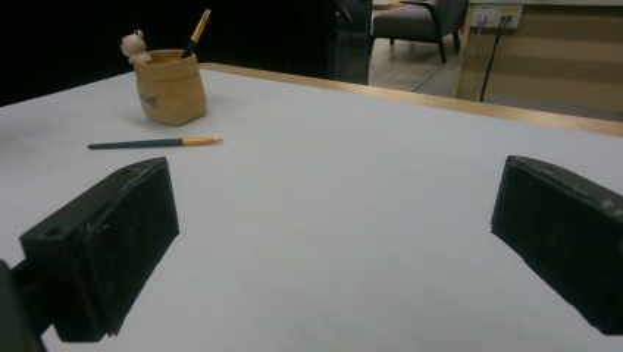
Q: Which of pixel 163,74 and pixel 91,107 is at the greater distance from the camera?
A: Pixel 91,107
Q: Which is nearer to us in this shot, pixel 138,329 or pixel 554,239?
A: Pixel 554,239
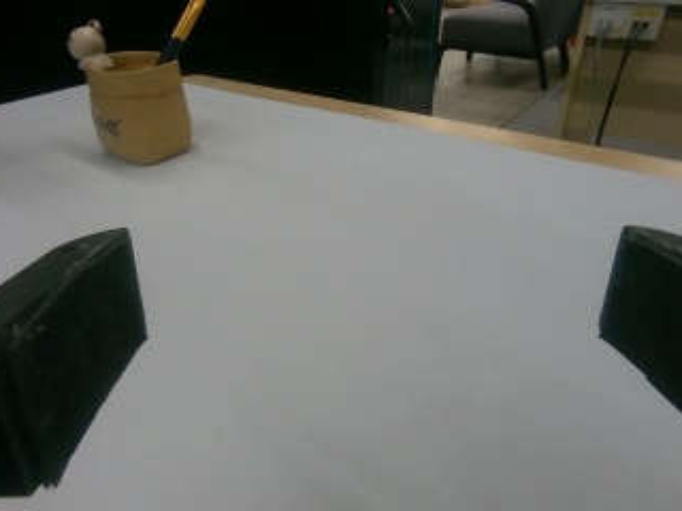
Q: Which of pixel 625,480 and pixel 50,354 is at the greater distance from the camera?
A: Pixel 625,480
Q: Which is nearer to us in this shot, pixel 429,90 or pixel 412,350?
A: Pixel 412,350
